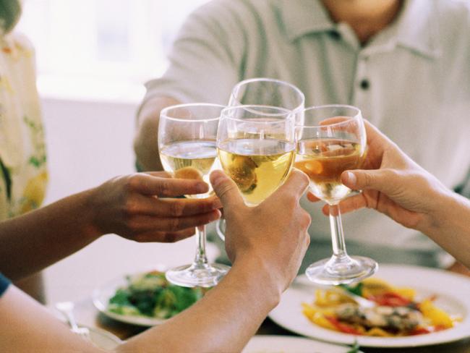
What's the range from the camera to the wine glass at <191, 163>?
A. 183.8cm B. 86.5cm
B
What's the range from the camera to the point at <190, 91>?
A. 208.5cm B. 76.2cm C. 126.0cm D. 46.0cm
C
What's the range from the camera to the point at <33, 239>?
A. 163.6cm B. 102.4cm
B
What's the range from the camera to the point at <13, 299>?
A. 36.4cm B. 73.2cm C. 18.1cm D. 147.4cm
B
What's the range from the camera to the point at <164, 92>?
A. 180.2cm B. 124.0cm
B
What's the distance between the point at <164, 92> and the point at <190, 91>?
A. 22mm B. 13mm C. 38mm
C
